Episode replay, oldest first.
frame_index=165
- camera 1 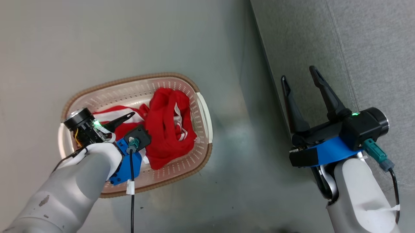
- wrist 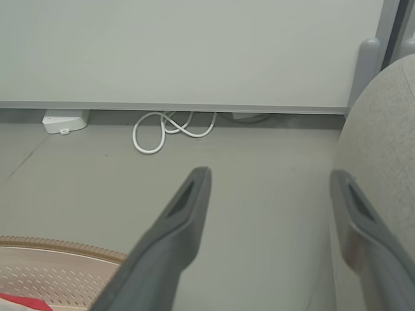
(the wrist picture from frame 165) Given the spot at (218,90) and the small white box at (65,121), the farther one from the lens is the small white box at (65,121).
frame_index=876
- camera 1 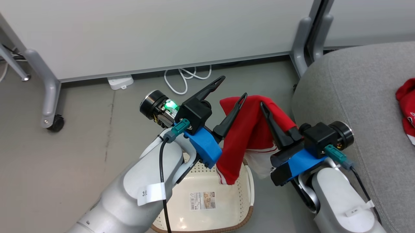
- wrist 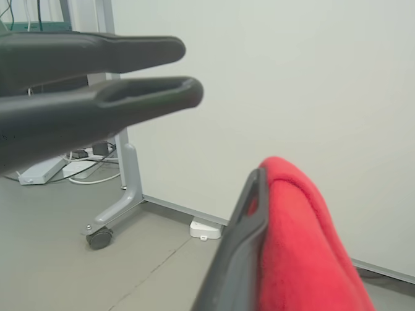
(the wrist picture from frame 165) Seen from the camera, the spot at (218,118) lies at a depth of 80.6 cm.
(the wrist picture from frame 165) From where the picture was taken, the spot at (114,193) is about 65.8 cm away.
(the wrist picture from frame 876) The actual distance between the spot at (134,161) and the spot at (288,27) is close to 59.8 cm.
